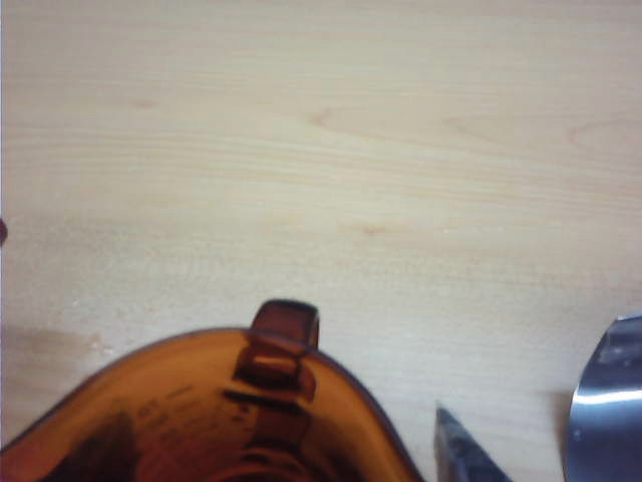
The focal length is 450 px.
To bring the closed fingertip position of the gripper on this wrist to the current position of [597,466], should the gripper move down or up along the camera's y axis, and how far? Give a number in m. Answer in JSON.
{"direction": "down", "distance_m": 0.021}

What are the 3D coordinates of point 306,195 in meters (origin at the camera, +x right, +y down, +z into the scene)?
(-0.009, -0.019, 0.195)

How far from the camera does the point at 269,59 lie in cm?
27.6

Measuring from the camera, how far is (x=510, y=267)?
0.171 m

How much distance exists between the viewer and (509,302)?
160 millimetres

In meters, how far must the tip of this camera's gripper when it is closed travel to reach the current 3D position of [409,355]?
0.061

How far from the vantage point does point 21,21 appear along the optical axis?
30.4 cm

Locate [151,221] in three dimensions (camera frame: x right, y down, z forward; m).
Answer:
(-0.070, -0.007, 0.182)

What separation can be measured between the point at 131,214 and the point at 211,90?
3.84 inches

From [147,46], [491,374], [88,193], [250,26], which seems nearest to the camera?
[491,374]

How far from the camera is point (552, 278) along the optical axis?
168 mm

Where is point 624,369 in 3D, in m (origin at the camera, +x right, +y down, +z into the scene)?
(0.079, 0.034, 0.121)

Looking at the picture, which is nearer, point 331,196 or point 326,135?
point 331,196

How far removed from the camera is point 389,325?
6.01 inches

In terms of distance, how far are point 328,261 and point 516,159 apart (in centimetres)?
10.9

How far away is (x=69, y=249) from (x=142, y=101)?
0.102 meters

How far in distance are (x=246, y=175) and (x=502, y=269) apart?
113 millimetres

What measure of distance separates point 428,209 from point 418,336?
0.203 feet

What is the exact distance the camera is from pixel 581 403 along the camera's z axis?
12.6 centimetres

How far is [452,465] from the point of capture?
0.091 m

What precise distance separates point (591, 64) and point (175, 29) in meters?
0.264

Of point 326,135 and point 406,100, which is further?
point 406,100

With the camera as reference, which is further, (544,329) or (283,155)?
(283,155)

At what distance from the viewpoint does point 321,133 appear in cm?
22.6

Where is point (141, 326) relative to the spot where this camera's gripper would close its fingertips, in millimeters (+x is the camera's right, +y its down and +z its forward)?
(-52, -9, 54)

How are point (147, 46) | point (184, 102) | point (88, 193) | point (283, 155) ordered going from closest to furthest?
point (88, 193) → point (283, 155) → point (184, 102) → point (147, 46)

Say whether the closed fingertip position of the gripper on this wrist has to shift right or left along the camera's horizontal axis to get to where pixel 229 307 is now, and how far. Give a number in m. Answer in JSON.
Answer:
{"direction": "left", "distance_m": 0.024}
